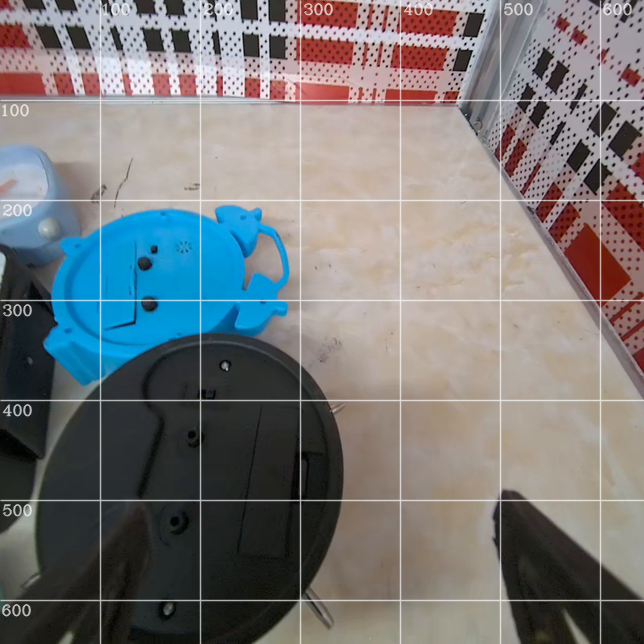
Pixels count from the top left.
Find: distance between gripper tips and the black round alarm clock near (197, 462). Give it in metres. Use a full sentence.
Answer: The separation between the fingertips and the black round alarm clock near (197, 462) measures 0.072m.
